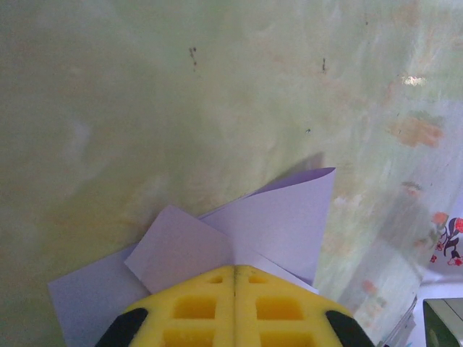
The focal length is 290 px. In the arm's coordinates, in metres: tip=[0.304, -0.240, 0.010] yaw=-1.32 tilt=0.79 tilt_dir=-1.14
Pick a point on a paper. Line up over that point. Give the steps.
Paper: pixel (179, 249)
Spot straight below the gripper: (234, 262)
Gap right in the picture ≈ -0.022 m
Gap up in the picture ≈ 0.018 m
Picture right, in the arm's axes = (cos(yaw), sin(yaw)) = (cos(-1.32), sin(-1.32)) = (0.248, -0.969)
Picture up, in the arm's axes = (-sin(yaw), cos(yaw)) = (0.969, 0.248)
Move = gap right × picture right + gap up × picture up = -0.022 × (0.248, -0.969) + 0.018 × (0.969, 0.248) = (0.012, 0.026) m
Target = tip + move = (0.304, -0.240) + (0.012, 0.026) = (0.316, -0.214) m
Distance to move = √(0.012² + 0.026²) = 0.029 m
Lined up already (within 0.02 m)? 0.029 ≥ 0.02, so no
